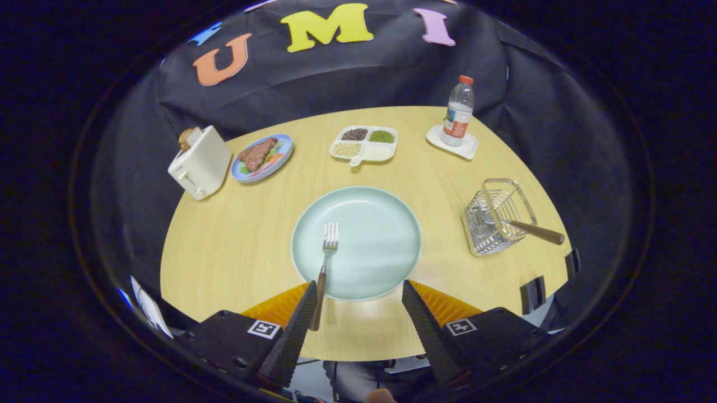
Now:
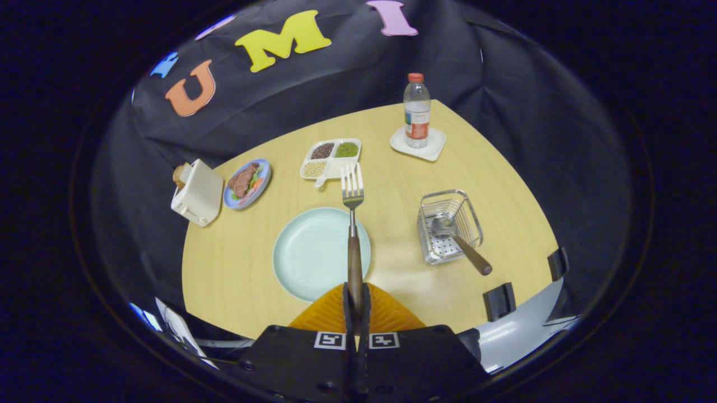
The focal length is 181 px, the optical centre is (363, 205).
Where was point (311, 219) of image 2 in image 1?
[345, 197]
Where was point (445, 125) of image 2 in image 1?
[473, 130]
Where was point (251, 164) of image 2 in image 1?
[269, 138]
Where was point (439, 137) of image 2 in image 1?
[471, 140]
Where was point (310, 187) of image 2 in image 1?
[342, 166]
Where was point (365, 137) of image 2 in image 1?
[399, 129]
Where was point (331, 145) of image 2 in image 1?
[365, 131]
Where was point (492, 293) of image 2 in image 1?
[528, 285]
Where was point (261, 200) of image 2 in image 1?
[277, 176]
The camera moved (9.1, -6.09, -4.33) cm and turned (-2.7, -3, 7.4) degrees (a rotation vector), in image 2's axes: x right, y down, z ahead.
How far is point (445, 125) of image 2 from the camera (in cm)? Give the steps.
Same point in image 1: (473, 130)
Lens distortion: too large to triangulate
Estimated depth ≈ 48.3 cm
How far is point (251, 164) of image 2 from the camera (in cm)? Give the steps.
Same point in image 1: (269, 138)
Lens distortion: too large to triangulate
Estimated depth ≈ 51.3 cm
